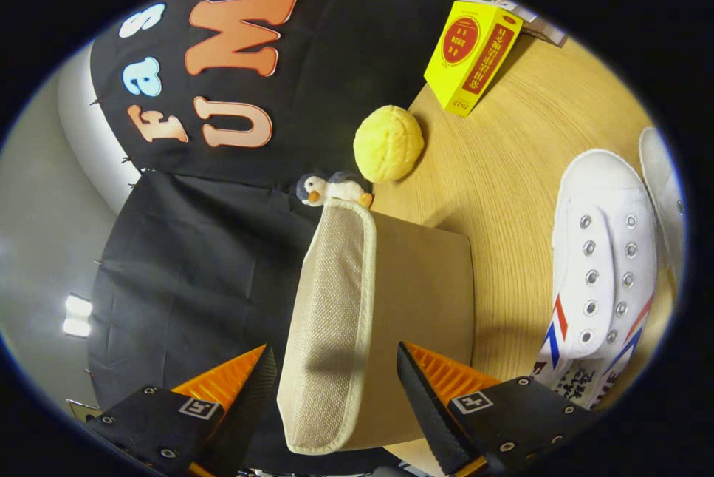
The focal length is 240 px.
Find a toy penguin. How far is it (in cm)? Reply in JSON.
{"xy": [342, 188], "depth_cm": 63.7}
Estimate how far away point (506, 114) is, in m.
0.190
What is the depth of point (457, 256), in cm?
23.5
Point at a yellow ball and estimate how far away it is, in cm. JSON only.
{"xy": [388, 137], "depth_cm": 37.2}
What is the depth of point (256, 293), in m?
1.001
